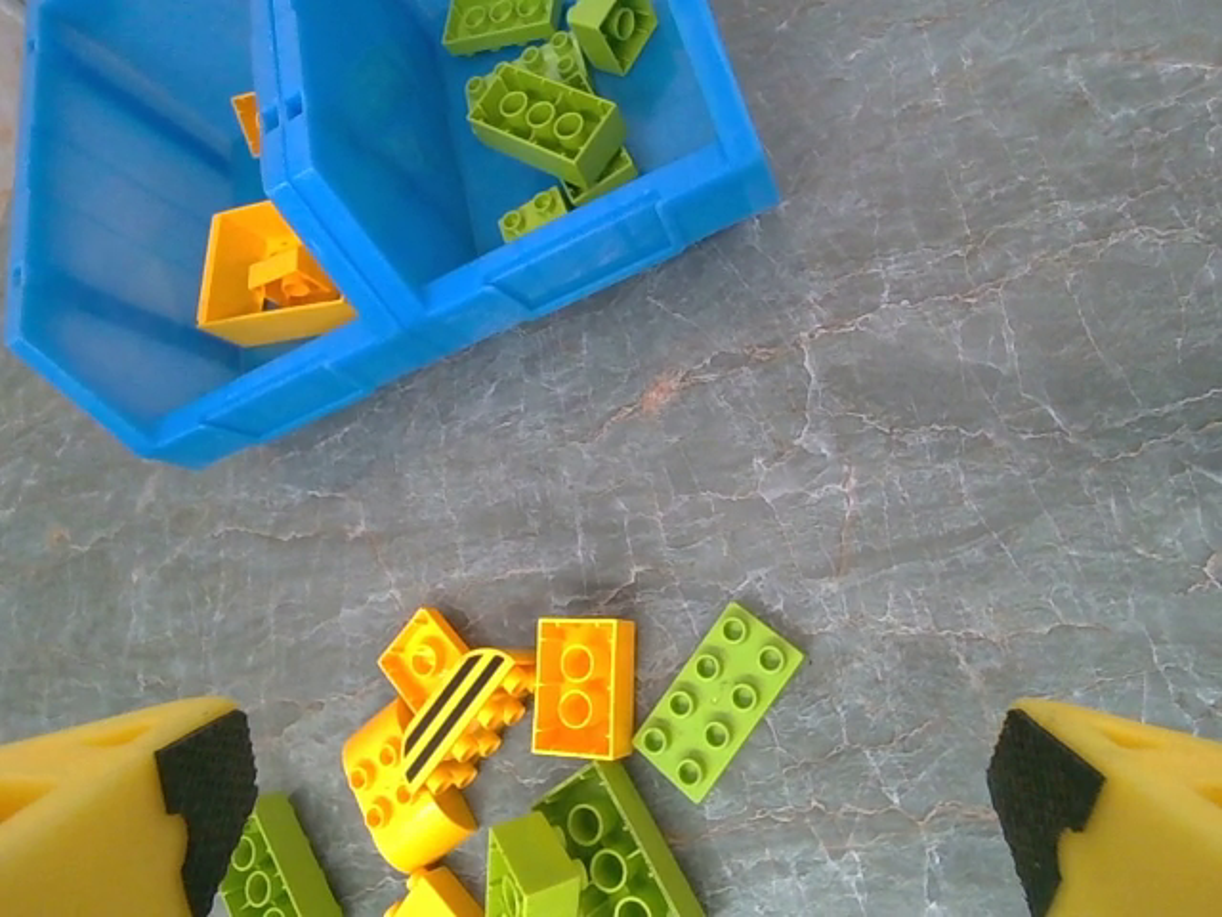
If the wrist rolled 180 degrees so the camera is upside down, would the green lego located at (273, 879) show up to the left or right of the small green block located at (739, 667)?
right
From the camera's view, does putting your hand on the left side of the small green block located at (739, 667) and pushing move the small green block located at (739, 667) toward the green lego located at (273, 879)?
no
